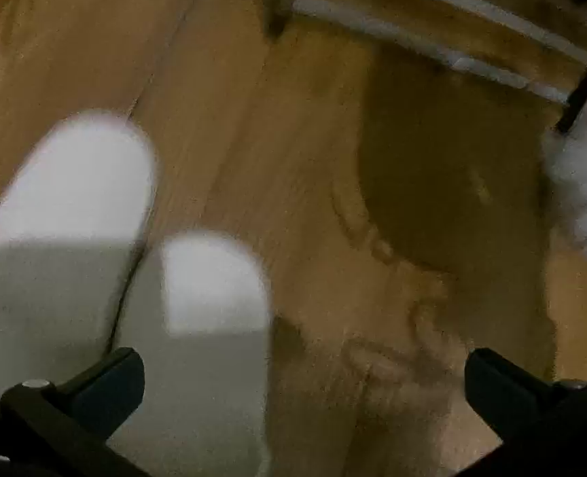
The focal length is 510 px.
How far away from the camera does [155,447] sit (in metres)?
0.234

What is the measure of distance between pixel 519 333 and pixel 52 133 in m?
0.368

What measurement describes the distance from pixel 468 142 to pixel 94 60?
30.2 cm

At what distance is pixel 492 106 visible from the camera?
0.435 meters

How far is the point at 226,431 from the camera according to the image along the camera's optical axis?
0.249 metres

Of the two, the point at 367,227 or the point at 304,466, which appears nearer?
the point at 304,466

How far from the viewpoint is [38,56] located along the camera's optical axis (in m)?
0.307

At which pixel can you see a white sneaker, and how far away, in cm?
[75, 196], 26.3 cm

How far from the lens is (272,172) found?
1.112 feet

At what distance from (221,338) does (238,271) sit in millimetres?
39

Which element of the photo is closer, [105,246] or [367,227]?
[105,246]

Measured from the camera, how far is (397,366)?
1.073 feet

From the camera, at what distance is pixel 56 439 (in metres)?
0.075

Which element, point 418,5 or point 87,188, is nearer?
point 87,188

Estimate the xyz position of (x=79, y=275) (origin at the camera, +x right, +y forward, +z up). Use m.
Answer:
(-0.112, 0.251, -0.019)

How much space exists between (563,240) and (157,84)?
0.364 m

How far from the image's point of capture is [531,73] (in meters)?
0.472

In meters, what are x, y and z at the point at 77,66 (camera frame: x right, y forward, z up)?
(-0.148, 0.315, 0.118)
